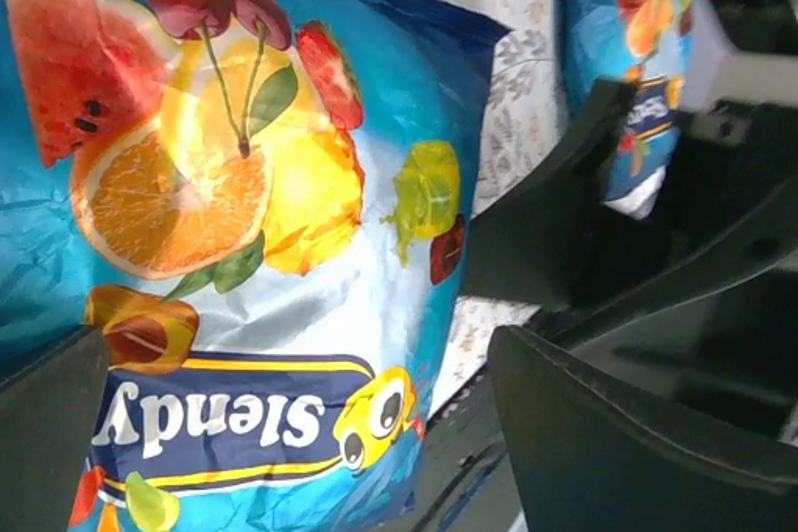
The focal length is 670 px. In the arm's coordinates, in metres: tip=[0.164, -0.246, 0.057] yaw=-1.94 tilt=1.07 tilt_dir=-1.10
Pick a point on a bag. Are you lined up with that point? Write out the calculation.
Bag: at (195, 111)
Spot straight below the gripper: (249, 320)
Error right in the image ≈ -0.017 m
Error up in the image ≈ 0.047 m
Image right, in the arm's axes = (cos(yaw), sin(yaw)) = (cos(-1.94), sin(-1.94)) = (-0.361, -0.933)
Image up, in the arm's axes = (-sin(yaw), cos(yaw)) = (0.933, -0.361)
Move = error right × image right + error up × image up = -0.017 × (-0.361, -0.933) + 0.047 × (0.933, -0.361) = (0.050, -0.001) m
New position = tip + move = (0.164, -0.246) + (0.050, -0.001) = (0.214, -0.247) m
Distance to move = √(0.050² + (-0.001)²) = 0.050 m
Lined up (within 0.02 m)? 0.050 ≥ 0.02, so no
